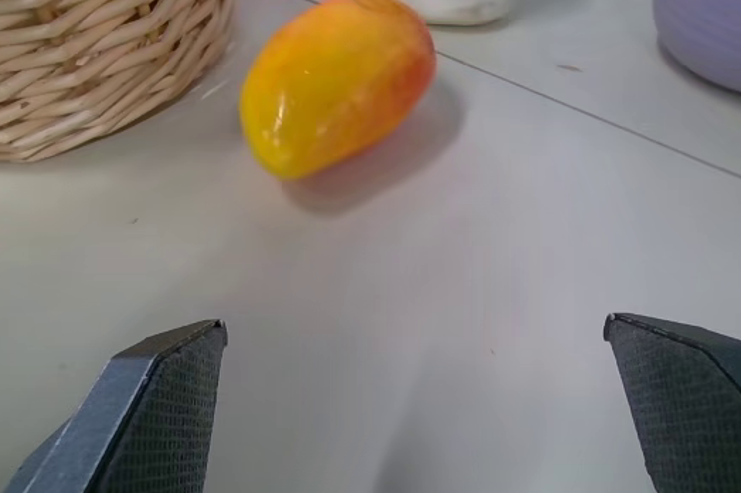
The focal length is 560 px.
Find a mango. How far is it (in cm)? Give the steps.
Location: (346, 70)
Edges: (300, 16), (369, 144)
Span in pixels = sqrt((369 - 300)^2 + (144 - 16)^2) = 145 px
Physical span: about 5.9 cm
Distance from the camera = focal length * physical span / span in pixels = 560 * 5.9 / 145 = 22.8 cm
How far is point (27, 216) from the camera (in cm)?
21.2
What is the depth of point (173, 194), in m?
0.225
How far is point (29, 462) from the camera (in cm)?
6.1
